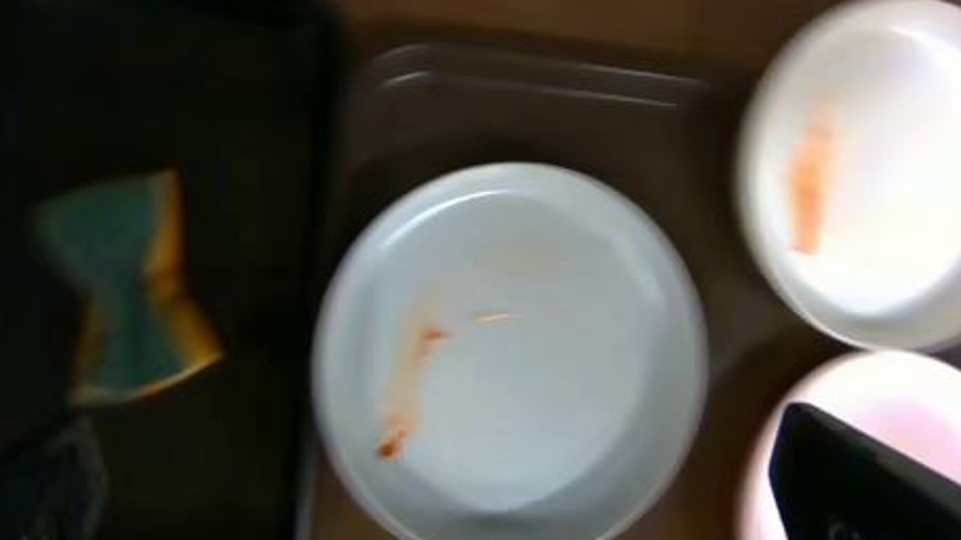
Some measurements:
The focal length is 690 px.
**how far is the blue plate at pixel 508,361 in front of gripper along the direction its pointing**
about 0.201 m

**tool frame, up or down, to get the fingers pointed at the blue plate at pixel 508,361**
down

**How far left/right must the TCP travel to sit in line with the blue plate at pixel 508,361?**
0.033 m right

